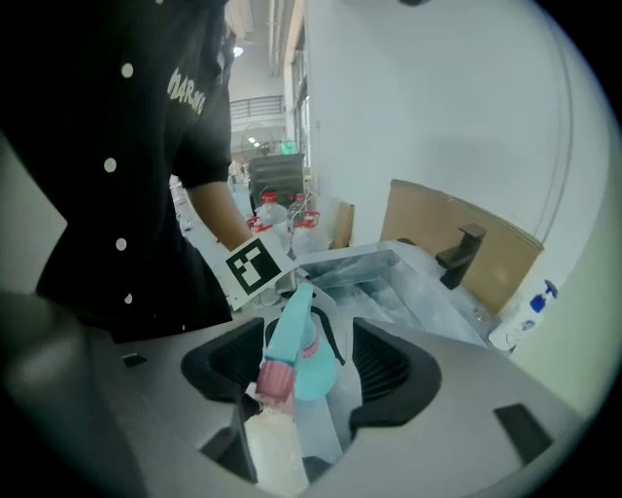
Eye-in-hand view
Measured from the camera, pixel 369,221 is 891 mm away.
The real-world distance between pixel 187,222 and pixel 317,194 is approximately 2260 mm.
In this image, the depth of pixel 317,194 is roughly 2034 mm.
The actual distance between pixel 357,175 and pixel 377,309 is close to 870 mm.
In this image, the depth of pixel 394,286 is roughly 475 mm.
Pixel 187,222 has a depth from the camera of 2117 mm.
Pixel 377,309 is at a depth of 422 mm.
